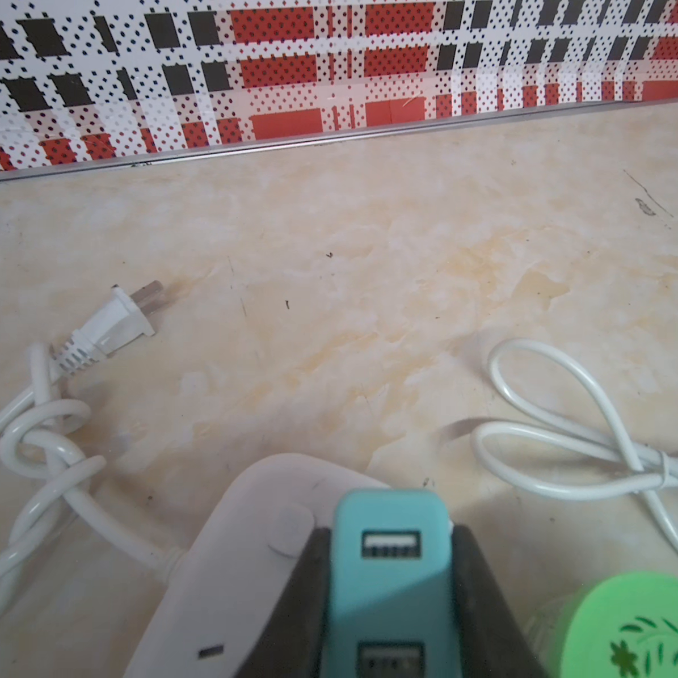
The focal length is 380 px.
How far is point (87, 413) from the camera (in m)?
0.177
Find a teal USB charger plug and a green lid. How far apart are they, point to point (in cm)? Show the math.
Teal USB charger plug: at (391, 627), depth ≈ 7.4 cm
Green lid: at (645, 624), depth ≈ 11.1 cm
Difference in the image plane ≈ 7.8 cm
Depth difference = 11.1 − 7.4 = 3.7 cm
Straight-line distance = √(difference in the image plane² + depth difference²) = √(7.8² + 3.7²) = 8.6 cm
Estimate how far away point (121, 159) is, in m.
0.343
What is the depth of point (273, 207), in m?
0.286
